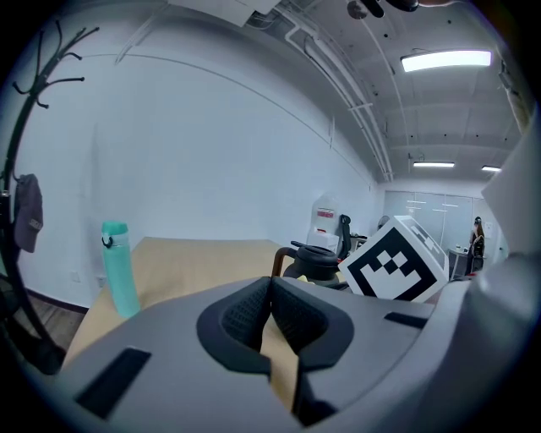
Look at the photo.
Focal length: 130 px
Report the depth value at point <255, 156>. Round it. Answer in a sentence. The range from the camera to point <255, 156> is 43 in.
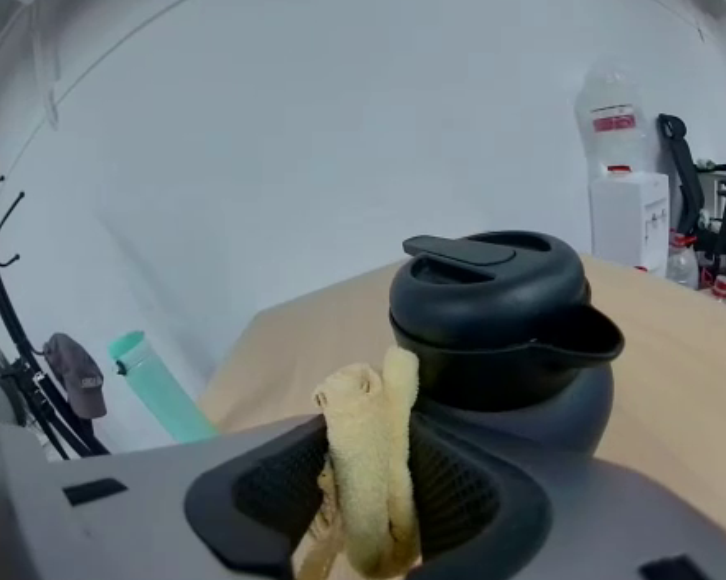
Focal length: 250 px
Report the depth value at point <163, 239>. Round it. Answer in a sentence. The range from the camera to point <163, 239> is 35 in.
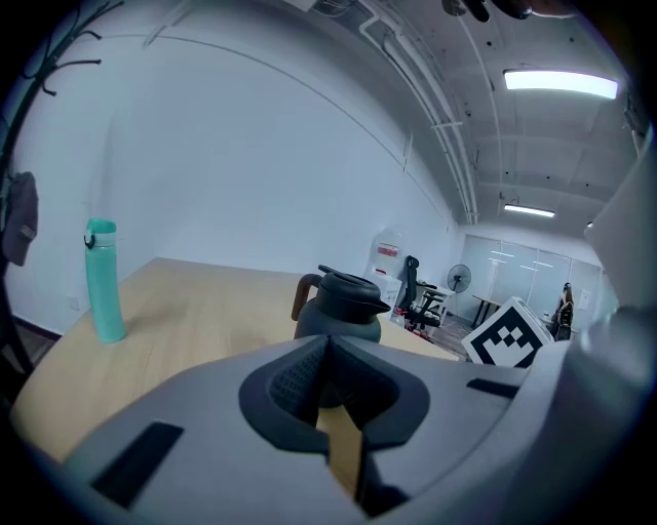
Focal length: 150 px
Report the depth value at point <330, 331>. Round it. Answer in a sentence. The range from the camera to point <330, 331> is 8 in.
